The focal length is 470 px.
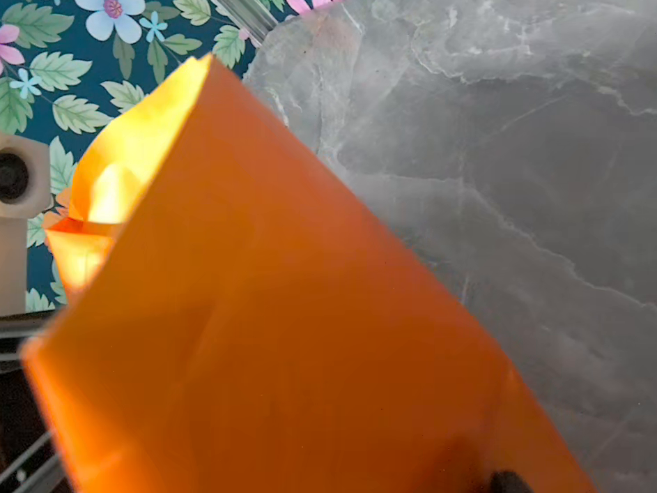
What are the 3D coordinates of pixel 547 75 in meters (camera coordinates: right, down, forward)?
(0.138, -0.101, 0.290)

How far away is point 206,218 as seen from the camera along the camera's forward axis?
0.203ft

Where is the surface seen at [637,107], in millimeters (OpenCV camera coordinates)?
(161, -68, 240)

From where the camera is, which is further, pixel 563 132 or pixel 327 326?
pixel 563 132

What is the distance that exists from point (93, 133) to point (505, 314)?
0.59 meters

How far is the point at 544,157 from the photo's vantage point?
0.27 meters

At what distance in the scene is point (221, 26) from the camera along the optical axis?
0.72 meters

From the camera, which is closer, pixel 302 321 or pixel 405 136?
pixel 302 321

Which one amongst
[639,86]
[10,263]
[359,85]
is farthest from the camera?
[359,85]

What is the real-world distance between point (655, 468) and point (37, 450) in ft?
0.70

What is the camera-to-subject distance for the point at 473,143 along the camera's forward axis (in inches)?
12.12

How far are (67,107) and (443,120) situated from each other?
51.2cm

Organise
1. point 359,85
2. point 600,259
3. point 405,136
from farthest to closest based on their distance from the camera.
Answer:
point 359,85 > point 405,136 > point 600,259

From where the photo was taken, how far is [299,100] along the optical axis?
51.2 centimetres

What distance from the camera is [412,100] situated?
37.4 centimetres

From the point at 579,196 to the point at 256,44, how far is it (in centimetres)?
63.1

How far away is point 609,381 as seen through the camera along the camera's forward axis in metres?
0.20

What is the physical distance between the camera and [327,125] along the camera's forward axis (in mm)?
447

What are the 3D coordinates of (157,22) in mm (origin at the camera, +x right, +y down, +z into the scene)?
(-243, -301, 657)

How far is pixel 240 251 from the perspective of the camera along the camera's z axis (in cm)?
6.3

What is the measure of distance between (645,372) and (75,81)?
2.206 feet

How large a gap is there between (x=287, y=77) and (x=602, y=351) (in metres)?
0.46
